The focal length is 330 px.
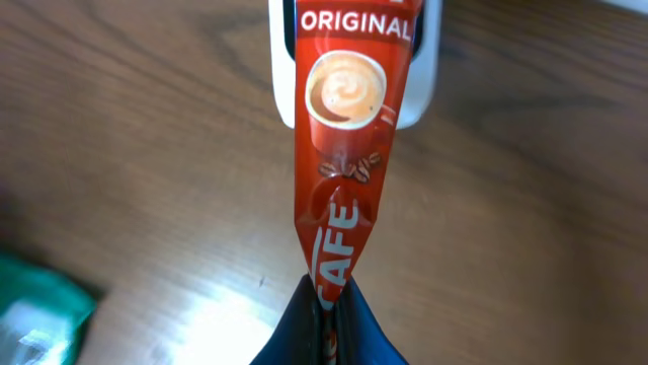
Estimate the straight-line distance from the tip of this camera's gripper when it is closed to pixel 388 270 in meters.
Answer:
0.149

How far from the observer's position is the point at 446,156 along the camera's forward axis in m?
0.233

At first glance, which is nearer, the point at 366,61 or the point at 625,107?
the point at 366,61

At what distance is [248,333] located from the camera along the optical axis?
23.7 cm

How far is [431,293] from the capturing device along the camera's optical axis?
23.1 centimetres

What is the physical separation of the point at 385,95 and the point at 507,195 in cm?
20.2

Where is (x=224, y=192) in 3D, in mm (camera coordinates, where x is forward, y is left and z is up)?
(240, 71, -8)

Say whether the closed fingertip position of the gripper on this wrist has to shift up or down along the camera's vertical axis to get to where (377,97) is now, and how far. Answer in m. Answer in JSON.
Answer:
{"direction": "up", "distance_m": 0.052}

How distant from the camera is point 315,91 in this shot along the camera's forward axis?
0.069 metres

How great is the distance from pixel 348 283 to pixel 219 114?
0.644 ft

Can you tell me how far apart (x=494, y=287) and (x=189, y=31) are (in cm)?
28.8

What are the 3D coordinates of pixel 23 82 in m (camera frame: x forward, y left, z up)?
(0.248, 0.227, 0.075)

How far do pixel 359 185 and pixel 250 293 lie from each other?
194mm

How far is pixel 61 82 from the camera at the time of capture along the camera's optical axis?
0.810 feet

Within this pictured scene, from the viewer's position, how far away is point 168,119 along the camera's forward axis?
0.243 metres

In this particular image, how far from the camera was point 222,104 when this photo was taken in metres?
0.241

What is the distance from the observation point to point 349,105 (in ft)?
0.223

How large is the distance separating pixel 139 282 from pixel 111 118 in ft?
0.407

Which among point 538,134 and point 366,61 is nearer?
point 366,61

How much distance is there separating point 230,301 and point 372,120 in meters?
0.211

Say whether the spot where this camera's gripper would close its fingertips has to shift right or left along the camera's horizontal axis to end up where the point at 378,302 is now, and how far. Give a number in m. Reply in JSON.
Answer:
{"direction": "right", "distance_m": 0.041}

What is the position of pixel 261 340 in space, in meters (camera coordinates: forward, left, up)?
(0.236, 0.043, -0.115)

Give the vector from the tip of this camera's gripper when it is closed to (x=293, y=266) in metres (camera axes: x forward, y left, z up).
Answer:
(0.141, 0.020, -0.026)

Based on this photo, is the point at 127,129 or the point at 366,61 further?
the point at 127,129

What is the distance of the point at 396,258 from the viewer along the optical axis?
23.3cm
